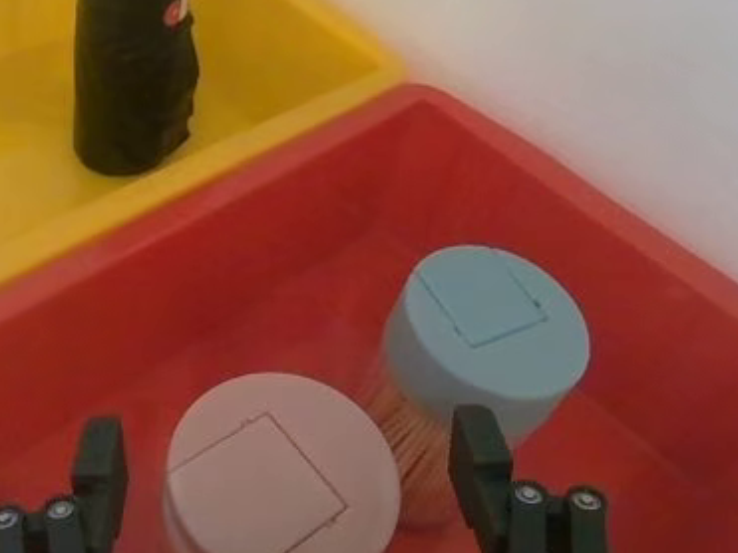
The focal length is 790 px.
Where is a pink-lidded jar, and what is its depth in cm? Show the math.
Position in the image: (263, 500)
Endpoints: (183, 416), (383, 550)
Apparent span = √((383 - 183)² + (550 - 416)²) = 241 px
Real span ≈ 4.8 cm
Depth = focal length · real span / apparent span = 790 · 4.8 / 241 = 15.7 cm
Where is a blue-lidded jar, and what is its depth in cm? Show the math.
Position in the image: (488, 337)
Endpoints: (388, 317), (520, 441)
Apparent span = √((520 - 388)² + (441 - 317)²) = 181 px
Real span ≈ 4.6 cm
Depth = focal length · real span / apparent span = 790 · 4.6 / 181 = 20.1 cm
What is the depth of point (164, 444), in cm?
25.5
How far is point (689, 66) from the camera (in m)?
0.265
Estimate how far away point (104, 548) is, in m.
0.143
